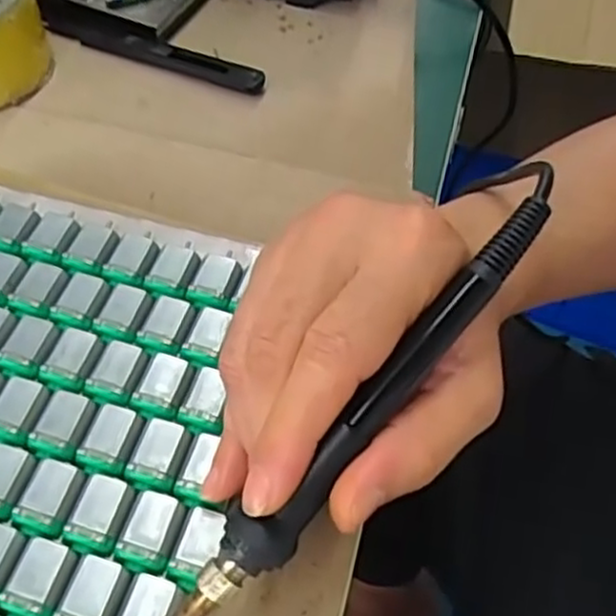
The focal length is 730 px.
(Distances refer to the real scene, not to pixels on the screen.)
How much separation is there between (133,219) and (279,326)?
15.3 centimetres

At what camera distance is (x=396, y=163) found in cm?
37.7

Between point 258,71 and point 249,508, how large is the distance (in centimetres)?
27.0

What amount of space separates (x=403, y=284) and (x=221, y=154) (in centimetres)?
18.4

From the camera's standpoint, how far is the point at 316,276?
0.23 meters

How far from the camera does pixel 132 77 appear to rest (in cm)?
40.1

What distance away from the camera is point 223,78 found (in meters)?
0.40

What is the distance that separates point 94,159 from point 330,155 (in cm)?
12.0

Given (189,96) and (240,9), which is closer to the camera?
(189,96)

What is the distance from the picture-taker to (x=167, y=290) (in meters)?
0.31

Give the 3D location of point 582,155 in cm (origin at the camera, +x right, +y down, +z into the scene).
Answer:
(12.4, -6.9, 34.0)

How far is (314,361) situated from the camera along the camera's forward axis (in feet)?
0.69

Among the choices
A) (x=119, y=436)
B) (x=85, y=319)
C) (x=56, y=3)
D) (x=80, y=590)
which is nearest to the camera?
(x=80, y=590)

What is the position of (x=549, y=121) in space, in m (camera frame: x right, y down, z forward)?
(0.221, -0.171, 0.685)

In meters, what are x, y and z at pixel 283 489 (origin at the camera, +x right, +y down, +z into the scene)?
(-0.007, 0.052, 0.209)

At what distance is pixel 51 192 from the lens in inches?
13.89

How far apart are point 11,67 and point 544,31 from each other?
66.1cm

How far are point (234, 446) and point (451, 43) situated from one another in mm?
319

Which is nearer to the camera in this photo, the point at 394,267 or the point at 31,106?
the point at 394,267

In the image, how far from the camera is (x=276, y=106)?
15.80 inches

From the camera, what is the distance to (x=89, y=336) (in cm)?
29.2

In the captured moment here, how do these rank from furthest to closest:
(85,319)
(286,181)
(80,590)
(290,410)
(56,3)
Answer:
(56,3) → (286,181) → (85,319) → (80,590) → (290,410)
